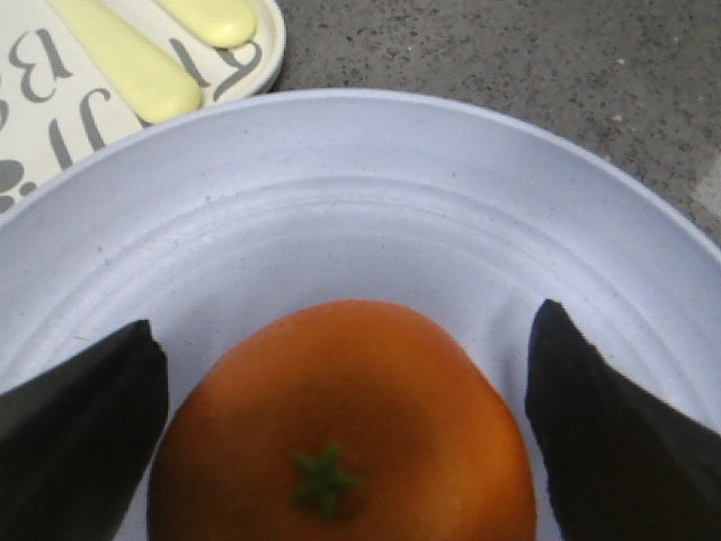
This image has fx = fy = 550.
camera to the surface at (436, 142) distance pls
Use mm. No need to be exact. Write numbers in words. One hundred fifty-nine millimetres
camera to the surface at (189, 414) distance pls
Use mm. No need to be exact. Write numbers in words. Ninety-five millimetres
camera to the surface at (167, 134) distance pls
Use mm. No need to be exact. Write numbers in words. One hundred forty-nine millimetres
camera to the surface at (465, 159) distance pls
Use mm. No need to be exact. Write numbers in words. One hundred fifty-nine millimetres
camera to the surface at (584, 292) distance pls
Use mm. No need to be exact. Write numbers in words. One hundred fifty-five millimetres
